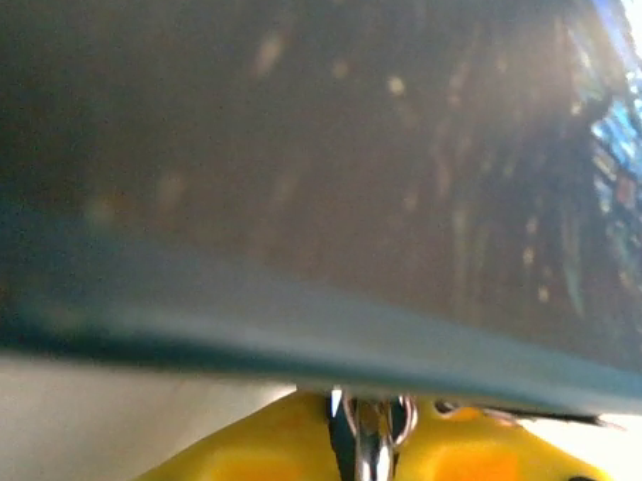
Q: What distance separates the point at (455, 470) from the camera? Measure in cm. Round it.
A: Approx. 7cm.
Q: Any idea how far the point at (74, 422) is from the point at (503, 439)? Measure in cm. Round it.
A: Approx. 6cm.
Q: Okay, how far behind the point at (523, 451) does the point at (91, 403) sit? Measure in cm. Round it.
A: Approx. 2cm.
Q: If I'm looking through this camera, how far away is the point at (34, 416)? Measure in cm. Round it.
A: Approx. 8cm.
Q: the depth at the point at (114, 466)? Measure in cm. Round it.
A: Approx. 9cm.
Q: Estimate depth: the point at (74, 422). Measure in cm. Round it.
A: Approx. 9cm.
